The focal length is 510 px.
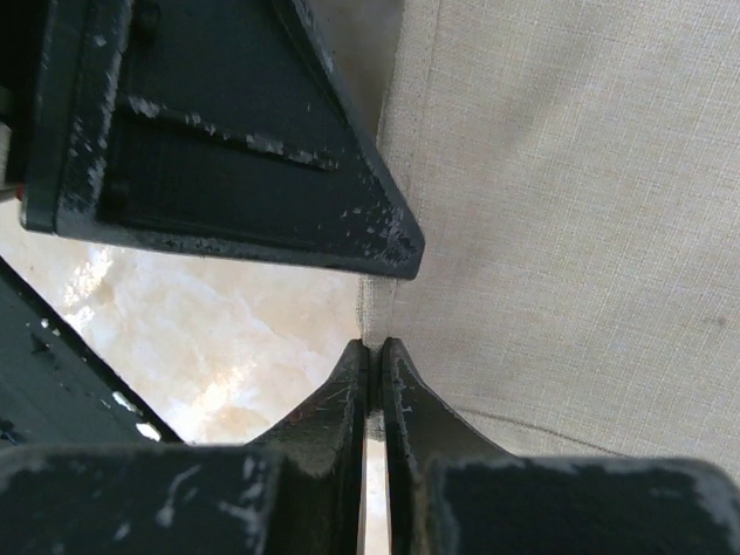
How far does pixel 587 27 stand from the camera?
0.140 metres

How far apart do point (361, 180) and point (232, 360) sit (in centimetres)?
11.2

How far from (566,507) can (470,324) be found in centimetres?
14.3

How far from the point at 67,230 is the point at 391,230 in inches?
2.79

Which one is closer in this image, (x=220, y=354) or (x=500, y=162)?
(x=500, y=162)

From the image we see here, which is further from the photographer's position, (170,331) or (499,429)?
(170,331)

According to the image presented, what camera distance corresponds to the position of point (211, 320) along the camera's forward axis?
201 mm

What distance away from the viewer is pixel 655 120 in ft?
0.462

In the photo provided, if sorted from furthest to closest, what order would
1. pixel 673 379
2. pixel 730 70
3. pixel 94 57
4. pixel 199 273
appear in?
pixel 199 273 > pixel 673 379 > pixel 730 70 > pixel 94 57

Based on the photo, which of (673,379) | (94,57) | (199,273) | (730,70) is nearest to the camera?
(94,57)

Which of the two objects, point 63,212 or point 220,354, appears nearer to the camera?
point 63,212

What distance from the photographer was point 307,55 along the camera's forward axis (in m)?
0.107

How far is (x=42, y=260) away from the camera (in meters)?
0.215

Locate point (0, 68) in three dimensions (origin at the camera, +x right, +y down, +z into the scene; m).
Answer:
(-0.057, -0.032, 0.080)

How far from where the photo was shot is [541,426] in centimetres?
17.2

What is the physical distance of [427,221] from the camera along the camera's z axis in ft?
0.549

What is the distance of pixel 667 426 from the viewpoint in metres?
0.161

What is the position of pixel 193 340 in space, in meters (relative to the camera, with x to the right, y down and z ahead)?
(-0.070, 0.025, 0.206)

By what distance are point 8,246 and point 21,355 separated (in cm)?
4.9

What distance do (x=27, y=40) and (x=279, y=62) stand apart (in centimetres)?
4.4

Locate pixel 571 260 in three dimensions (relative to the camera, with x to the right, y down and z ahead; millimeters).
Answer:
(64, -5, 157)

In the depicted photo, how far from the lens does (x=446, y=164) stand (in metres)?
0.161

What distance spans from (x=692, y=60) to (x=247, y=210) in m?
0.127
